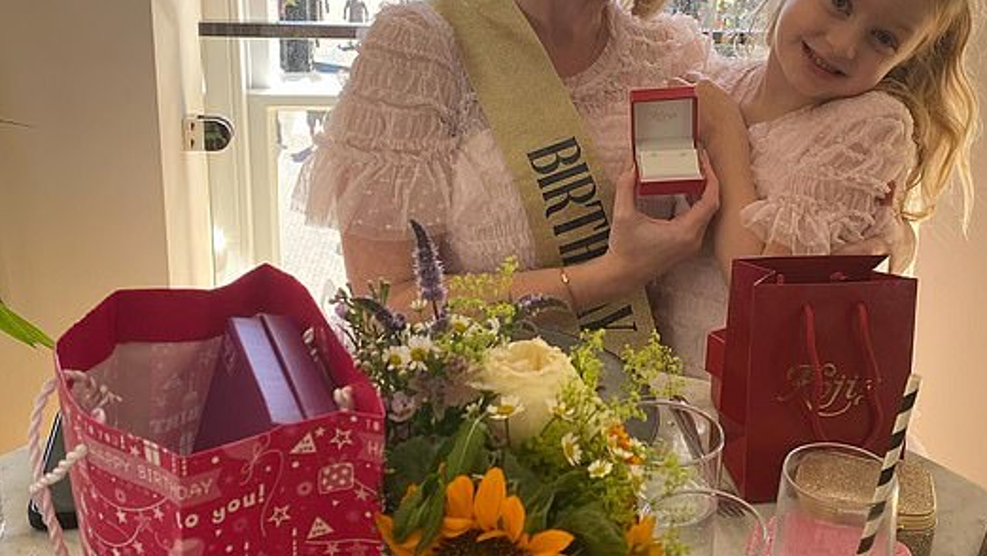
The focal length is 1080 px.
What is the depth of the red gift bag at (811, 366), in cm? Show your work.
Opposite edges: (768, 258), (768, 503)
Real span ≈ 23.6 cm
Span in pixels = 503 − 258 = 245 px
Distance = focal length × real span ÷ span in pixels = 1080 × 23.6 ÷ 245 = 104.0 cm
